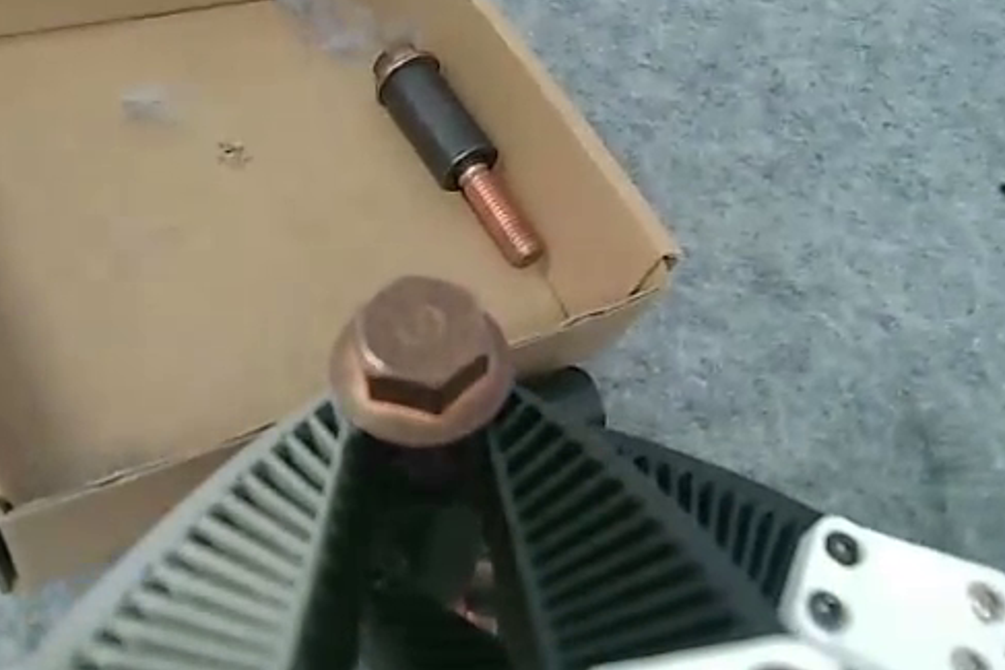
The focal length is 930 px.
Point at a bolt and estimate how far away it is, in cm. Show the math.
Pixel: (428, 355)
Endpoints: (356, 424), (486, 310)
Span in pixels = sqrt((486 - 356)^2 + (424 - 310)^2) = 173 px
True span ≈ 2.1 cm
Depth = focal length * true span / span in pixels = 930 * 2.1 / 173 = 11.3 cm
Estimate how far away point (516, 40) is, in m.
0.274
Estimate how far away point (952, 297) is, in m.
0.318
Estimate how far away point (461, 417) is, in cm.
11.2
